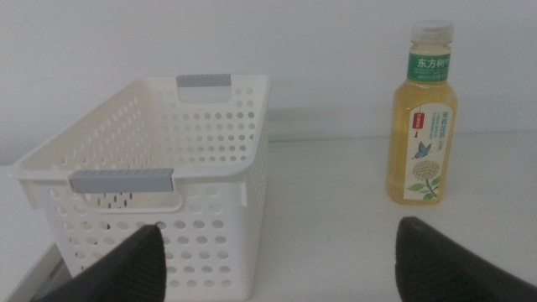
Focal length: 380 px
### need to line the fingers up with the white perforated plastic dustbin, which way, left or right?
left

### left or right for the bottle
right

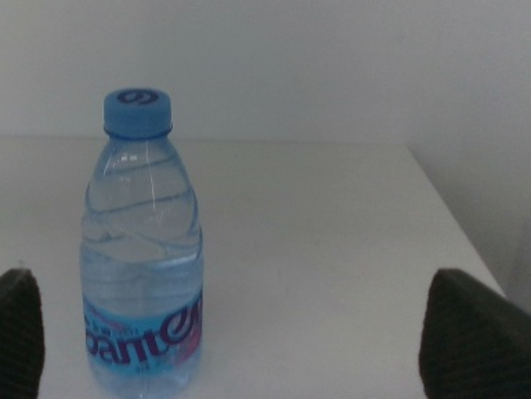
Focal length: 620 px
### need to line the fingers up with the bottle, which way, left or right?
left

